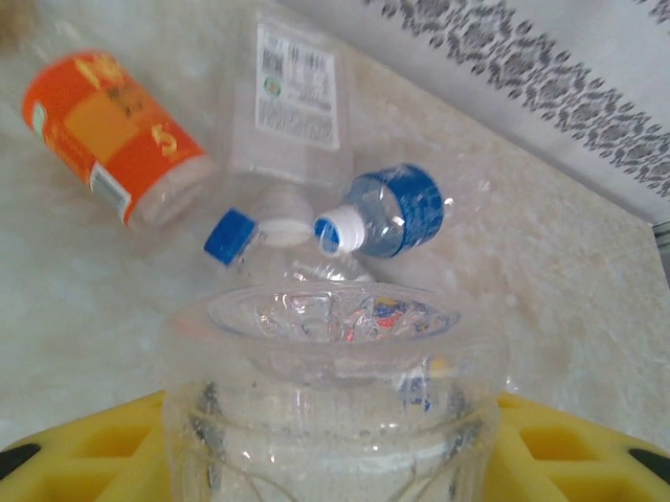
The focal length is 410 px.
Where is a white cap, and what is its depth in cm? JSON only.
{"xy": [340, 232], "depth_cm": 26.3}
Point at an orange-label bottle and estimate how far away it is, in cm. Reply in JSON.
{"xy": [89, 110], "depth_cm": 19.5}
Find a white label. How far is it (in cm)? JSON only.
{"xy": [296, 99], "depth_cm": 27.4}
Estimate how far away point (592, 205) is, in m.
0.56
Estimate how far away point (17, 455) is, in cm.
6.0
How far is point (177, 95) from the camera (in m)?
0.29
